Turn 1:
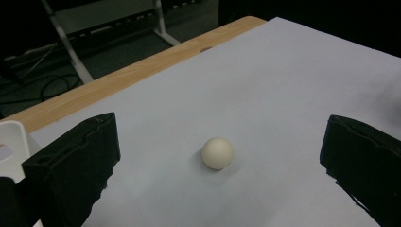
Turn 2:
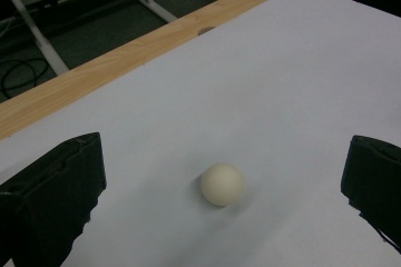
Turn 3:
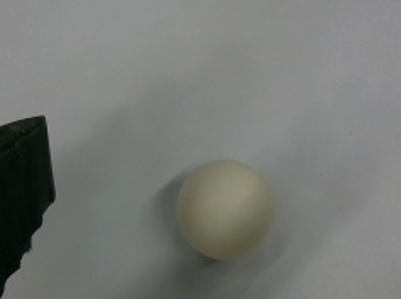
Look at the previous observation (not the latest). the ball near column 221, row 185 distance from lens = 214 mm.
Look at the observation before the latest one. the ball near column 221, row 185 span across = 42 mm.
